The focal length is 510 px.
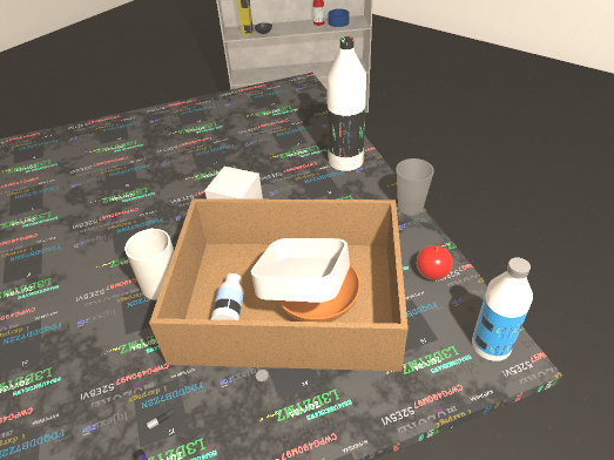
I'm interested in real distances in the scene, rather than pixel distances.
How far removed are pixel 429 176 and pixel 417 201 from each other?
59 mm

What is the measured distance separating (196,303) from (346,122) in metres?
0.521

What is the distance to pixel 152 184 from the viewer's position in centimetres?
125.5

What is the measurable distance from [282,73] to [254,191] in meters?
1.612

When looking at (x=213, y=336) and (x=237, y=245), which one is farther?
(x=237, y=245)

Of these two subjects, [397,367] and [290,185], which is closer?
[397,367]

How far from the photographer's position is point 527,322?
5.622 ft

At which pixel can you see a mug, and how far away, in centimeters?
(154, 266), 93.1 centimeters

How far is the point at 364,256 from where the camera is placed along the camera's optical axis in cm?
104.6

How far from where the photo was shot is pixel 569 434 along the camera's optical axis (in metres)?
1.436

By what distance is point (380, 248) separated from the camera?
1.060m

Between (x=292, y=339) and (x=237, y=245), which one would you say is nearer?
(x=292, y=339)

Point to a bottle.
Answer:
(346, 108)

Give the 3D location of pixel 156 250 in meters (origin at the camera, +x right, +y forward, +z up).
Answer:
(-0.295, 1.010, -0.040)

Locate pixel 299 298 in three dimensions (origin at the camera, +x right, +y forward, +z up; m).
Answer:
(-0.012, 0.840, -0.112)

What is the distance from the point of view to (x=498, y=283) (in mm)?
775

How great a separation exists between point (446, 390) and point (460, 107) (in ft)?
7.122

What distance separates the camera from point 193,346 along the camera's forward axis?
844 millimetres

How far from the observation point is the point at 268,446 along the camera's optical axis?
77.7 cm
